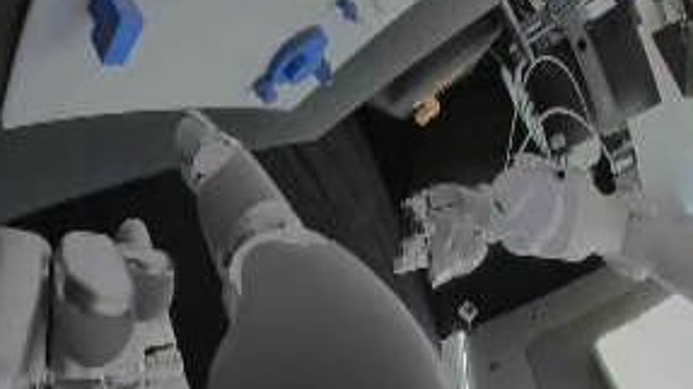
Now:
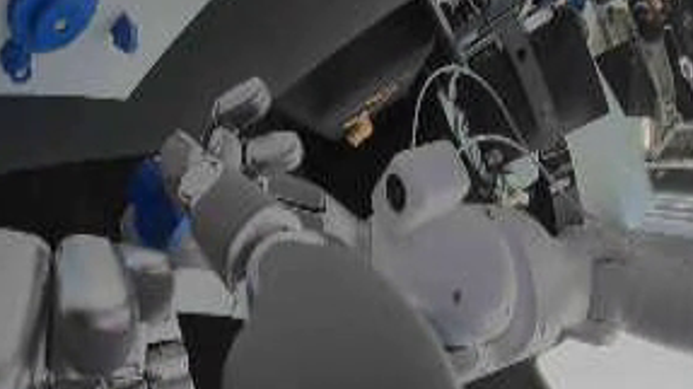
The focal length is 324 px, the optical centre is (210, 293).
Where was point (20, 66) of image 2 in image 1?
[272, 91]
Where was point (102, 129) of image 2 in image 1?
[267, 127]
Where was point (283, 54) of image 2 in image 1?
[392, 64]
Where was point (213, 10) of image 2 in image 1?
[366, 46]
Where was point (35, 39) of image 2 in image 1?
[290, 76]
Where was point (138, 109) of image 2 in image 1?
[294, 113]
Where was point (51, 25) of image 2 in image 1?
[304, 69]
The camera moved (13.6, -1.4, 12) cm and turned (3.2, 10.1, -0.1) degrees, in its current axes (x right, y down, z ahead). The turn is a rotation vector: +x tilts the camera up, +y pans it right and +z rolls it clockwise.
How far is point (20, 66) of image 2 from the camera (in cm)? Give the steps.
Match in image 1: (272, 91)
Lens distortion: too large to triangulate
Depth by eye ≈ 17.5 cm
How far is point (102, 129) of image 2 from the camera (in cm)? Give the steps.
Match in image 1: (267, 127)
Lens distortion: too large to triangulate
Depth by eye ≈ 36.4 cm
